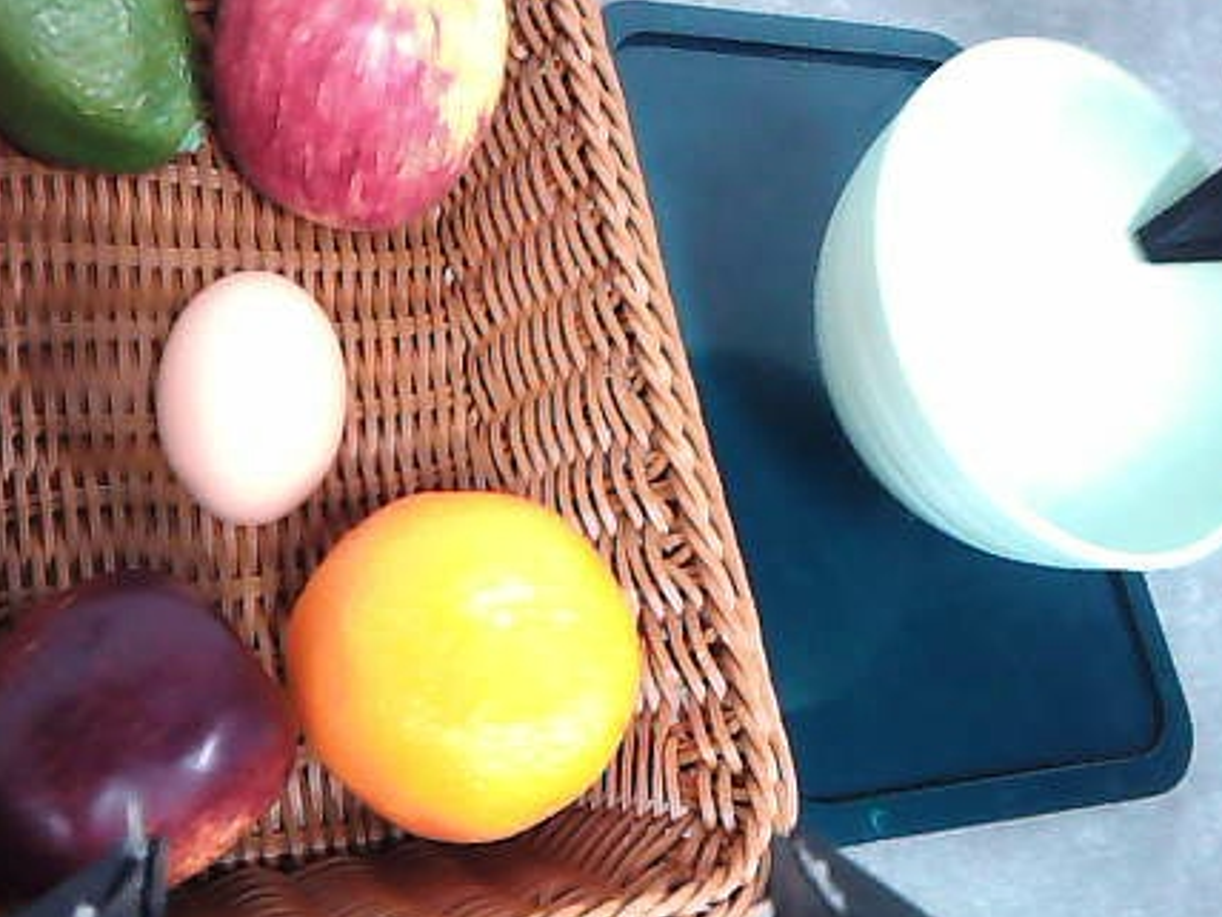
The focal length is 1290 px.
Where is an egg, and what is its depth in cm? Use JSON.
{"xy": [249, 375], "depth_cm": 29.0}
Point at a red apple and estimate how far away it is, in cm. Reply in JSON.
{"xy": [364, 12], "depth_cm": 29.0}
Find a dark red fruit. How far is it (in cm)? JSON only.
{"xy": [115, 698], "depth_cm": 23.7}
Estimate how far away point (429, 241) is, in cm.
36.3
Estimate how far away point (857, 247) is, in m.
0.322
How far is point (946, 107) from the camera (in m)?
0.343
